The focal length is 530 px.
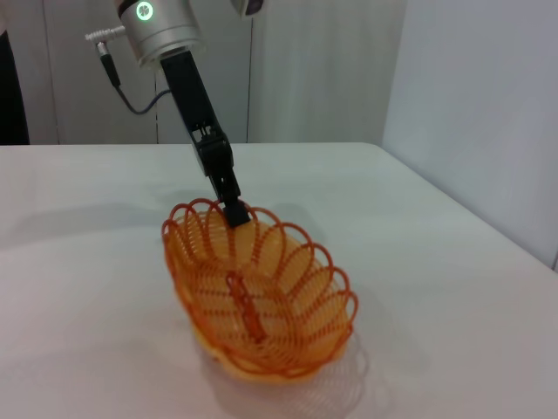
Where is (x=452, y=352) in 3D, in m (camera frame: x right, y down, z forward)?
(0.138, 0.116, 0.438)

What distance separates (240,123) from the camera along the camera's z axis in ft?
5.90

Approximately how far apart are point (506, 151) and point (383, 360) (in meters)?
0.35

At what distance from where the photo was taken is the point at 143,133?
172.2cm

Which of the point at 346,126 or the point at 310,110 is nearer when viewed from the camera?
the point at 346,126

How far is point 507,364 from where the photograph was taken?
0.43 meters

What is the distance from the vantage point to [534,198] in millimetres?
611

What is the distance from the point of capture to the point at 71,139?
5.496ft

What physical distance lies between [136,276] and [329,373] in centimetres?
20.0

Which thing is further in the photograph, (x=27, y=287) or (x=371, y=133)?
(x=371, y=133)

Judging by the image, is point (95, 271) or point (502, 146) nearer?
point (95, 271)

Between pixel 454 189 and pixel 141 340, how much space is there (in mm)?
497

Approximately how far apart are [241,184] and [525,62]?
0.37m

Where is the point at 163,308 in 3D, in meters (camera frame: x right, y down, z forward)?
(-0.102, 0.082, 0.447)

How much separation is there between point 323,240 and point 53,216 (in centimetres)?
29.1

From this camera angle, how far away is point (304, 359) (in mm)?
384

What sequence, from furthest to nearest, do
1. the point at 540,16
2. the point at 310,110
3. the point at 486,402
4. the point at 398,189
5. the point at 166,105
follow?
1. the point at 166,105
2. the point at 310,110
3. the point at 398,189
4. the point at 540,16
5. the point at 486,402

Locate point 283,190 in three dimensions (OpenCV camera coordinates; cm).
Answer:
(-0.2, -2.7, 69.9)

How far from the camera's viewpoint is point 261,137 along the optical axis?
1.68m

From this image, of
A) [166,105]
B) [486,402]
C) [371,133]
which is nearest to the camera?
[486,402]

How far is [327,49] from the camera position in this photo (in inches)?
45.64

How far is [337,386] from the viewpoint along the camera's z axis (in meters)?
0.39

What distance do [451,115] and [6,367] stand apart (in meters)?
0.61
